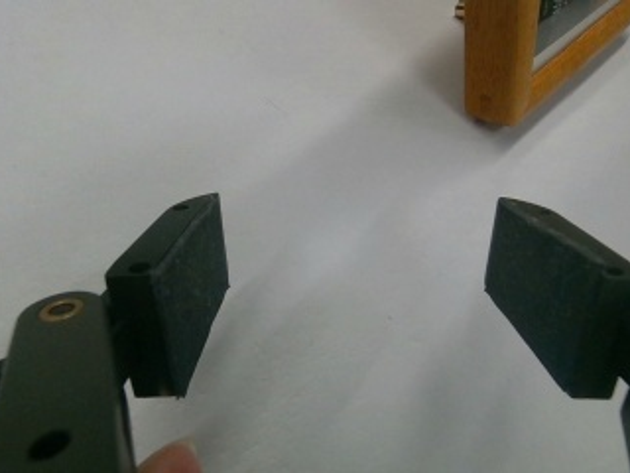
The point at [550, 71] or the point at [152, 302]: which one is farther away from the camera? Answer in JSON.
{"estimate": "point at [550, 71]"}
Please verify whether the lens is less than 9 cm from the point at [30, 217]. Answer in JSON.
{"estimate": false}
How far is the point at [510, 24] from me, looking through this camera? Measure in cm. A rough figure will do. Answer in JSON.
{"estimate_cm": 13}
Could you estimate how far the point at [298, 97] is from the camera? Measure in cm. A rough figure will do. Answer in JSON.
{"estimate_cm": 17}
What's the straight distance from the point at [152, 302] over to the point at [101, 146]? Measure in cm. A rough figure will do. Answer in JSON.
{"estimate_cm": 10}
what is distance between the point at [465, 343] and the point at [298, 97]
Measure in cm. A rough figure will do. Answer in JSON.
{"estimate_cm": 11}
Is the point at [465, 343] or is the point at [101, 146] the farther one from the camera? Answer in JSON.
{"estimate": "point at [101, 146]"}
